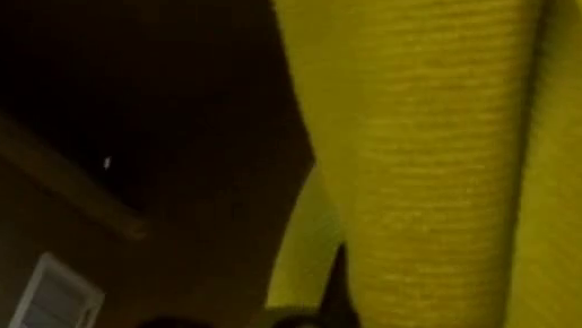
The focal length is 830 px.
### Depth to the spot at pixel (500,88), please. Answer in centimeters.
Estimated at 10.6 centimeters.

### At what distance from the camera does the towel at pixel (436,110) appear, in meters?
Close to 0.108 meters.

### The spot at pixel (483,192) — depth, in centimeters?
Maybe 11.0 centimeters.

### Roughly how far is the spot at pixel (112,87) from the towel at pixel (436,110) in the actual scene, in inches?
21.1 inches or so.

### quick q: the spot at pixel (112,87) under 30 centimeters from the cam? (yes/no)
no

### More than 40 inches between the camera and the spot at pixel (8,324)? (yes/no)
no

